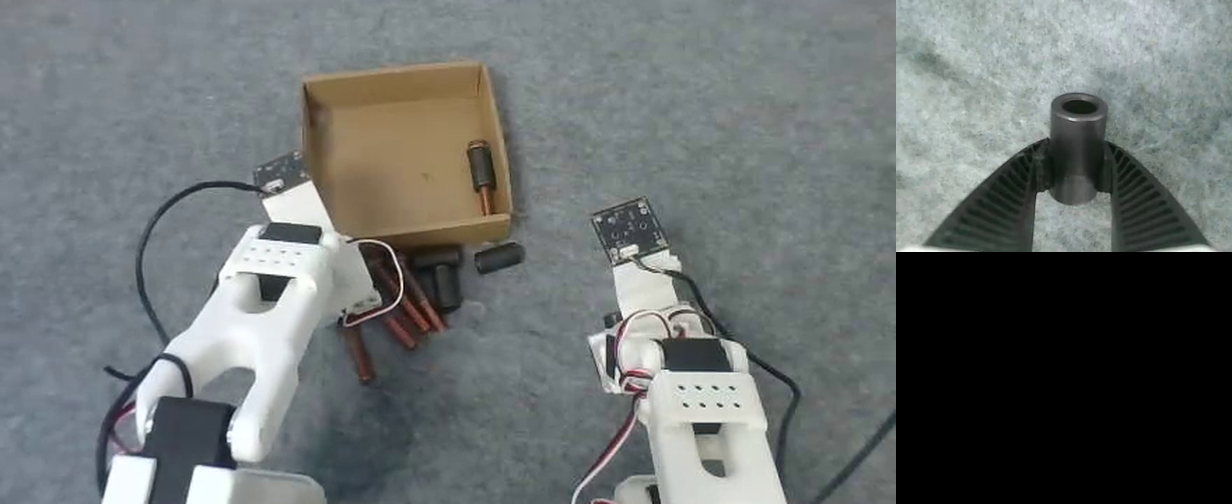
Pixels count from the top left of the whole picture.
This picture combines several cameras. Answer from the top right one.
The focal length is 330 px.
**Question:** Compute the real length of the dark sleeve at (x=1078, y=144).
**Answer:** ~1.6 in.

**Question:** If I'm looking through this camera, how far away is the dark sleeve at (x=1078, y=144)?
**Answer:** ~4.4 in.

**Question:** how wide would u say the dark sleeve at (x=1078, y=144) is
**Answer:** ~0.8 in.

